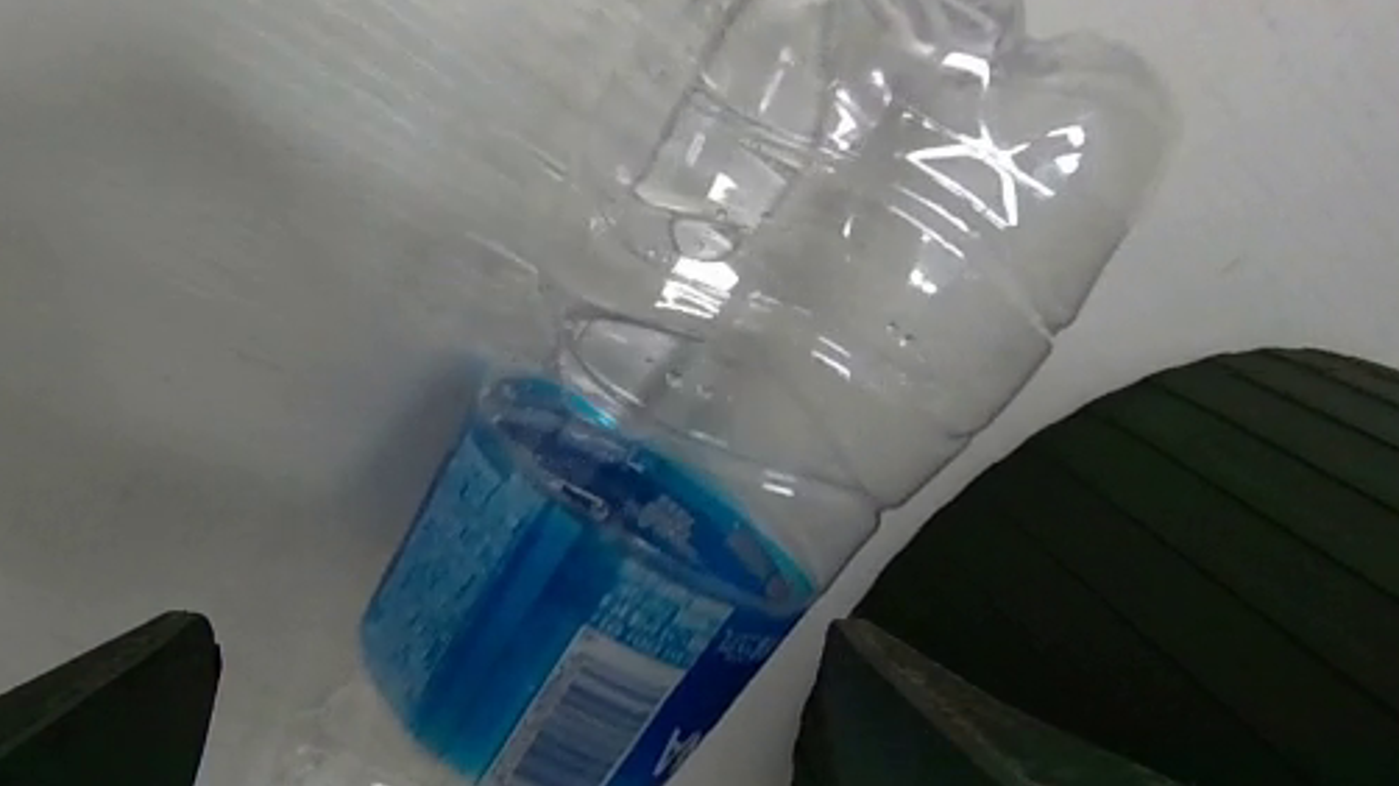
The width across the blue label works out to 52 mm.
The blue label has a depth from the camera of 146 mm.
